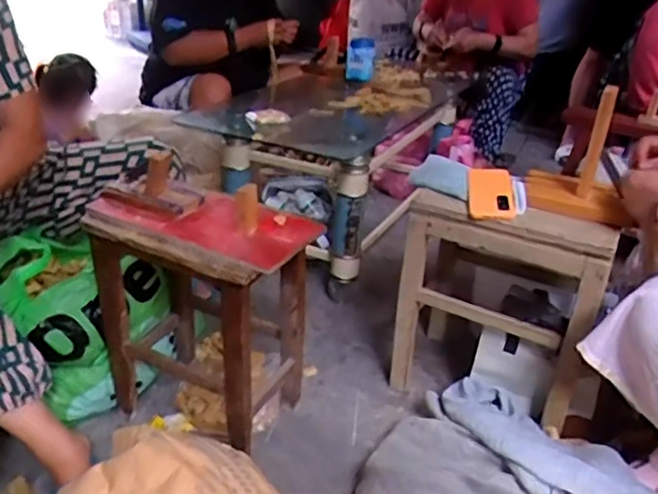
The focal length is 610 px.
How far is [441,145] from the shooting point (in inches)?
73.76

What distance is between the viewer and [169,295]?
4.129 ft

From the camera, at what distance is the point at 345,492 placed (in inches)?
42.81

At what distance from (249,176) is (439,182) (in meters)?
0.620

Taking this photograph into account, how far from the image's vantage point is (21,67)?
109.4 cm

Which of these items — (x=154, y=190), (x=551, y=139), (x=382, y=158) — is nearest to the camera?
(x=154, y=190)

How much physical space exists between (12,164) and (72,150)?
7.86 inches

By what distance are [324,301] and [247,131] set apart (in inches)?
18.38

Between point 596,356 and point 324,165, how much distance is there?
2.586ft

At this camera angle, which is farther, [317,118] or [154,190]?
[317,118]

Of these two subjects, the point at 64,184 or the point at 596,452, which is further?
the point at 64,184

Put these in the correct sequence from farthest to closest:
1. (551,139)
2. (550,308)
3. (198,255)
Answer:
1. (551,139)
2. (550,308)
3. (198,255)

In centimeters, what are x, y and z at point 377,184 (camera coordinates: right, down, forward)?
(16.2, -20.9, 202.8)

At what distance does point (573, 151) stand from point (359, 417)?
5.817 ft

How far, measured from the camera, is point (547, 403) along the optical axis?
119.7cm

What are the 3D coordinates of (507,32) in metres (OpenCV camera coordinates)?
(0.639, -0.766, 2.178)

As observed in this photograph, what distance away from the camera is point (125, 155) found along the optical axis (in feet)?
4.247

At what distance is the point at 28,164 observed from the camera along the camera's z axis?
3.811 feet

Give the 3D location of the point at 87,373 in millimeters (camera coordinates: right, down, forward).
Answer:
(-452, 237, 1144)

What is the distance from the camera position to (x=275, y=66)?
2069 millimetres

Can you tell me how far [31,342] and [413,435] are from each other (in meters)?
0.692

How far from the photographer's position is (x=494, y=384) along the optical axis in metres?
1.200

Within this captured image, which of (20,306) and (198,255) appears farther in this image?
(20,306)
